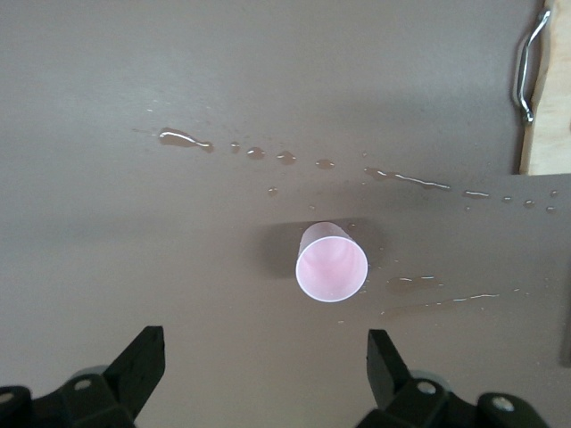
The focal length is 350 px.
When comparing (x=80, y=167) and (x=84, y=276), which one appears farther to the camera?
(x=84, y=276)

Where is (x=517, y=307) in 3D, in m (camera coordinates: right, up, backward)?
(0.324, -0.126, -0.484)

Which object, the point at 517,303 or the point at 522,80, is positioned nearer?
the point at 522,80

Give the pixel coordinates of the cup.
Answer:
(332, 268)

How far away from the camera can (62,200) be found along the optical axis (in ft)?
1.39

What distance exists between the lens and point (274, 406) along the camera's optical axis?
0.53m

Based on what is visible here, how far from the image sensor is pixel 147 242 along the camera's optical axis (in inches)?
17.47

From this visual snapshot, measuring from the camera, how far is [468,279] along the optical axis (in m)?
0.47

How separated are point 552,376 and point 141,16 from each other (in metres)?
0.74

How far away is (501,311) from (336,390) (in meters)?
0.27

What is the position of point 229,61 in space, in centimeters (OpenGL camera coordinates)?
(-6.5, 17.3, -38.0)

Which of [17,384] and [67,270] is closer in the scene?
[67,270]

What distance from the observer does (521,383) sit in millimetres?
526

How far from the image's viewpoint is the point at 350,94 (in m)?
0.39

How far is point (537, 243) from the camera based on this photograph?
45.5 cm

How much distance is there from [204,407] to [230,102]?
0.45m

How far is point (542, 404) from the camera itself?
0.54 meters

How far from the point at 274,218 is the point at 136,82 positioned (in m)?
0.22
